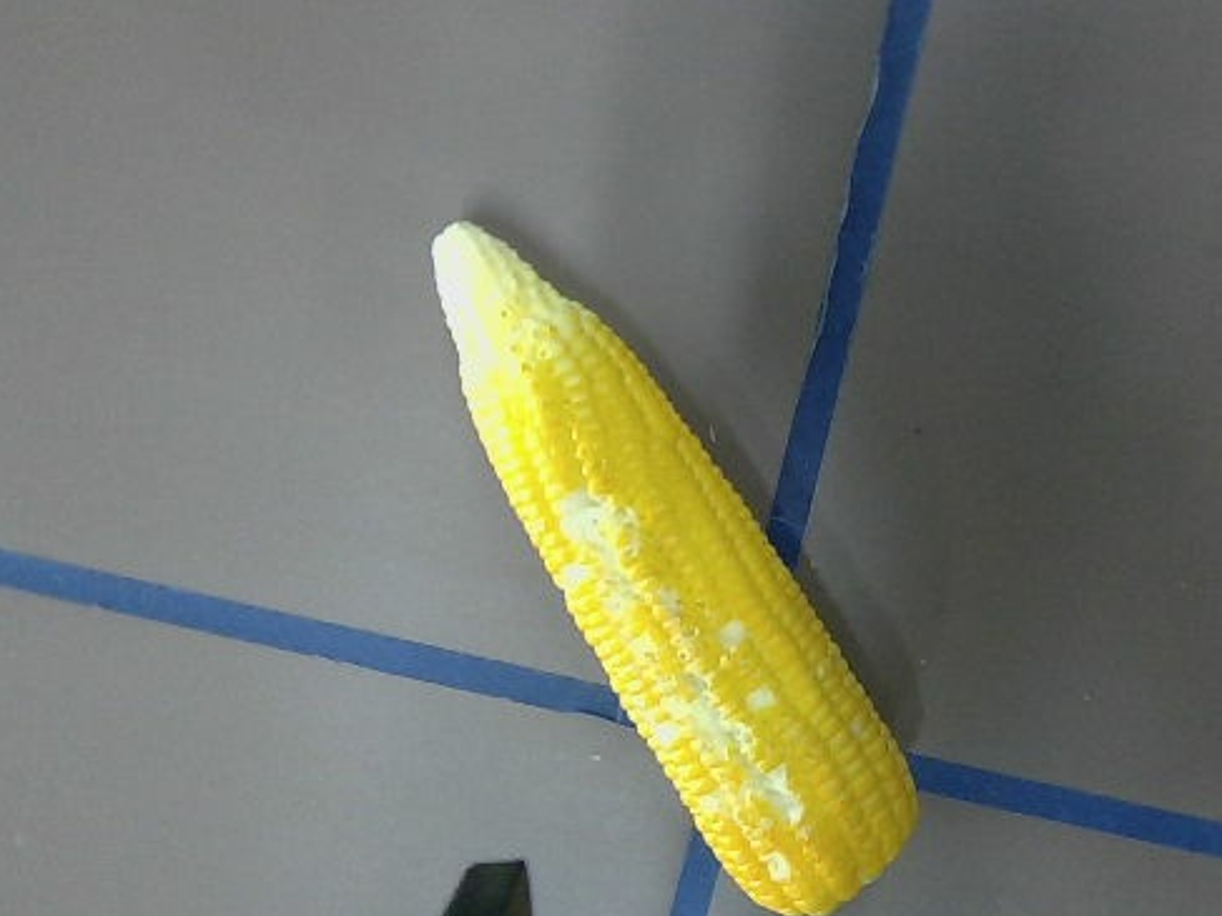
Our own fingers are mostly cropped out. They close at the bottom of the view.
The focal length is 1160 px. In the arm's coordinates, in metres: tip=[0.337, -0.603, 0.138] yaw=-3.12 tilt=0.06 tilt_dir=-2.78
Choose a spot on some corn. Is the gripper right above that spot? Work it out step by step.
Corn: at (743, 698)
Spot straight below the gripper: (815, 656)
Offset right in the picture: about -0.017 m
Offset up in the picture: about -0.007 m
Picture right, in the arm's axes = (cos(yaw), sin(yaw)) = (cos(-3.12), sin(-3.12)) = (-1.000, -0.022)
Picture up, in the arm's axes = (-sin(yaw), cos(yaw)) = (0.022, -1.000)
Move = offset right * picture right + offset up * picture up = -0.017 * (-1.000, -0.022) + (-0.007) * (0.022, -1.000) = (0.017, 0.007) m
Target = tip + move = (0.337, -0.603) + (0.017, 0.007) = (0.354, -0.596) m
Distance to move = sqrt(0.017^2 + 0.007^2) = 0.018 m
Lined up (within 0.02 m)? 0.018 < 0.02, so yes
